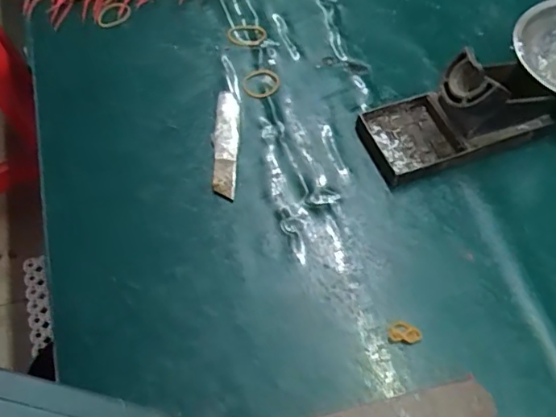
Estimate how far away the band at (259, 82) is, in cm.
47.5
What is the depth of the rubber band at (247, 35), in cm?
51.0
